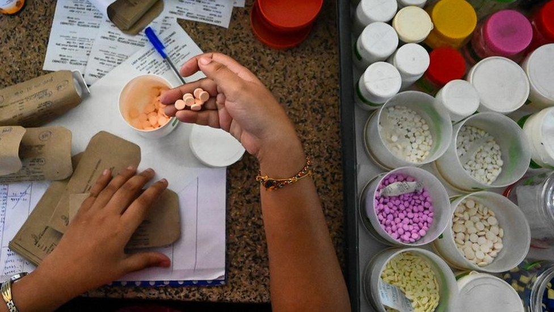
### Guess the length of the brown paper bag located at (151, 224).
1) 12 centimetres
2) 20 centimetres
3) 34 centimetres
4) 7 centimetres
1)

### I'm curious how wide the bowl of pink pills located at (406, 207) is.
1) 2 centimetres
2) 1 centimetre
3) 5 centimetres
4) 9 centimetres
4)

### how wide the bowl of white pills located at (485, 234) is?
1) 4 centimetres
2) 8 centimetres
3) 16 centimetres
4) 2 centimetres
2)

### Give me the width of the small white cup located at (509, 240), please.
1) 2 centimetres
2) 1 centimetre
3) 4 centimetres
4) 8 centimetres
4)

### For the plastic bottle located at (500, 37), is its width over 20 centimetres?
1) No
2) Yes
1)

